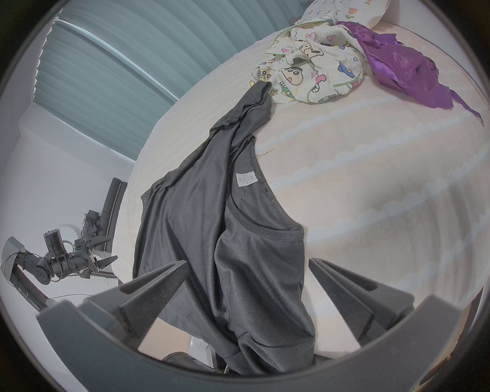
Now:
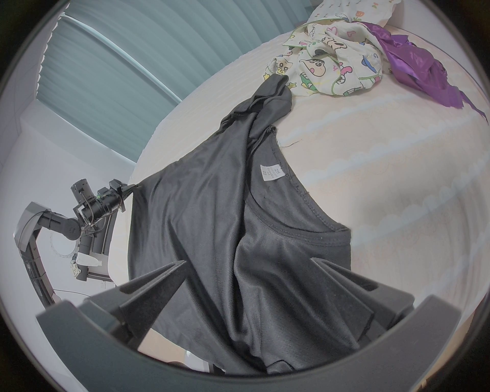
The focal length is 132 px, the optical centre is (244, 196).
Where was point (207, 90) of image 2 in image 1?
[201, 91]
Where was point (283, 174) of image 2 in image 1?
[256, 180]
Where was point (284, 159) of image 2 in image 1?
[259, 166]
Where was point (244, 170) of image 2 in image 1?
[225, 176]
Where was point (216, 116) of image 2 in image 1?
[208, 121]
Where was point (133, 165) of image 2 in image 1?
[133, 163]
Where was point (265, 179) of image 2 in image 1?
[240, 185]
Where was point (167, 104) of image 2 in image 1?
[164, 103]
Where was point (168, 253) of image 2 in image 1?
[166, 247]
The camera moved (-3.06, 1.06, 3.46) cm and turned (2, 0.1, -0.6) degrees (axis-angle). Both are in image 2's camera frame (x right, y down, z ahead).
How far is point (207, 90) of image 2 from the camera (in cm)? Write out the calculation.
Match in image 1: (201, 91)
Lens distortion: too large to triangulate
Depth: about 60.7 cm
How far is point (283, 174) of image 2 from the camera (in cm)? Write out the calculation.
Match in image 1: (256, 180)
Lens distortion: small
Corrected for the turn = (256, 180) rotated by (-2, -0.1, 0.6) degrees = (256, 185)
Disparity in x = 256 - 283 = -27 px
Pixels from centre = 256 - 244 = 12 px
Depth = (focal length * move right - pixels from centre * move ahead) / disparity = (132 * (-3.06) - 12 * 3.46) / (-27) = (-403.92 - 41.52) / (-27) = -445.44 / (-27) = 16.5 cm
